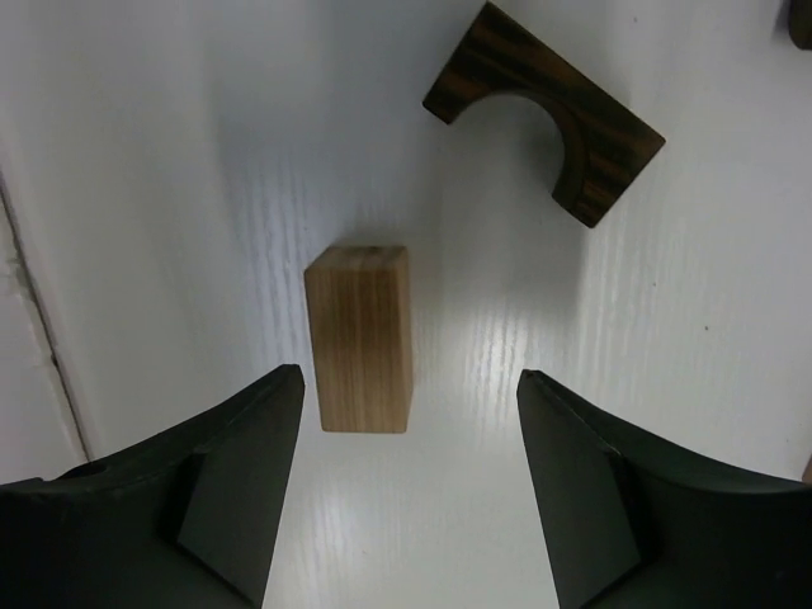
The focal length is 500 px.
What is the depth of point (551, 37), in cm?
14.8
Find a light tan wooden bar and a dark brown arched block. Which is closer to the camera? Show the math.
Light tan wooden bar: at (360, 336), depth ≈ 15.7 cm
Dark brown arched block: at (558, 108), depth ≈ 13.3 cm
Depths: 13.3 < 15.7
Closer to the camera: dark brown arched block
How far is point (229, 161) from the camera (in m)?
0.170
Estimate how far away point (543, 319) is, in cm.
18.1
